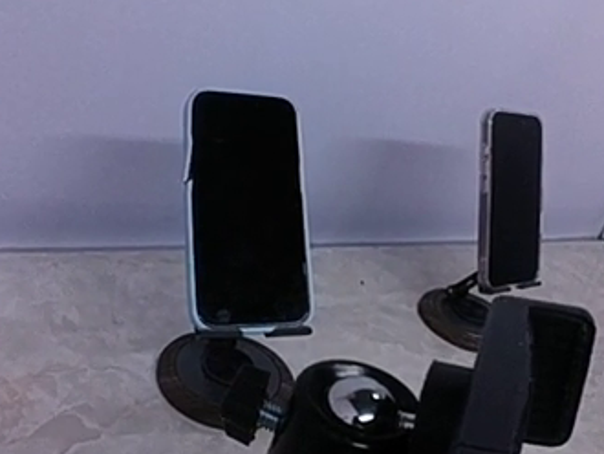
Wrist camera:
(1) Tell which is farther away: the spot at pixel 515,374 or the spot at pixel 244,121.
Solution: The spot at pixel 244,121.
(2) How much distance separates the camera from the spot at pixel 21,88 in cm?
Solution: About 46.0 centimetres.
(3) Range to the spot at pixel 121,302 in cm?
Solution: About 47.3 centimetres.
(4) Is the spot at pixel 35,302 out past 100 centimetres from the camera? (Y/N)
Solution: N.
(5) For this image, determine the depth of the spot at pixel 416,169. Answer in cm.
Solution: About 67.8 centimetres.
